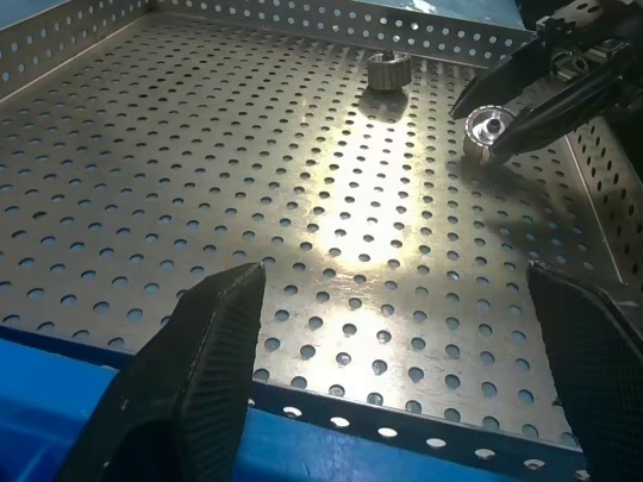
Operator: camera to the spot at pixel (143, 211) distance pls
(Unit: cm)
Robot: Approx. 25.6 centimeters.
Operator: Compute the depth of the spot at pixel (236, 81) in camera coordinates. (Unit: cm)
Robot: Approx. 38.1 centimeters.
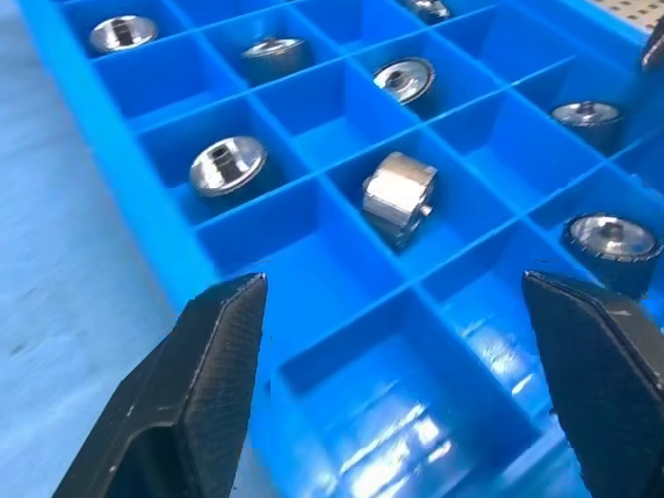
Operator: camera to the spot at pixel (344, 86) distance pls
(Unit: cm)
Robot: Approx. 22.7 centimeters.
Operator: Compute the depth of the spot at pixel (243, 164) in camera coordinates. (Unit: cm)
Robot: Approx. 18.9 centimeters.
